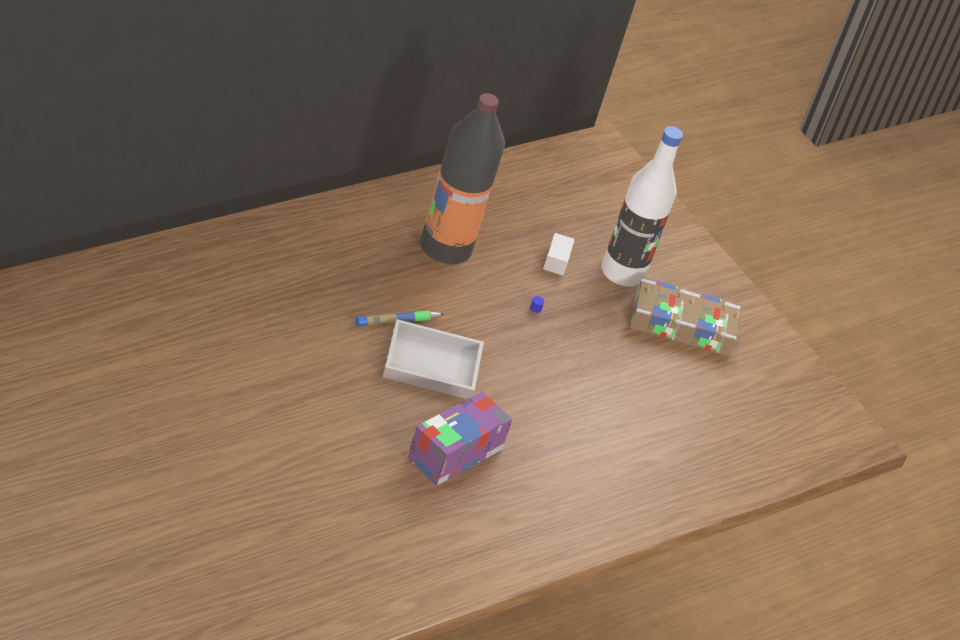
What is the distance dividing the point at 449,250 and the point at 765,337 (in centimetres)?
54.1

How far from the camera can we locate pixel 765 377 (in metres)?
4.02

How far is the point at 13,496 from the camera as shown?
348.7 centimetres

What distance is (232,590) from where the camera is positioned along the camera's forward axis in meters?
3.45

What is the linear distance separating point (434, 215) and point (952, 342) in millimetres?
1568

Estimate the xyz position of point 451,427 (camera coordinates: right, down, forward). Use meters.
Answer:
(-0.042, 0.159, 3.681)

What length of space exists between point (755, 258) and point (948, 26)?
2.435 ft

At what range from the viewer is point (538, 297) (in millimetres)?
4010

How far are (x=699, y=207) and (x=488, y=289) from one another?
4.415 ft

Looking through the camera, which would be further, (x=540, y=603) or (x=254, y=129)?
(x=540, y=603)

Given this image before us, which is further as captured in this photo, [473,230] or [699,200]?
[699,200]

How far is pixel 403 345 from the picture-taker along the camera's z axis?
3.88 metres

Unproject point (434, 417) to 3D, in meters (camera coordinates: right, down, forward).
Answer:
(-0.067, 0.144, 3.687)

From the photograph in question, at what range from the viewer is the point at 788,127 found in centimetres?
555.6

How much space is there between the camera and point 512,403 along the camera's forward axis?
3.85m

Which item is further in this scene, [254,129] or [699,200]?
[699,200]

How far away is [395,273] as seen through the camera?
4002 mm
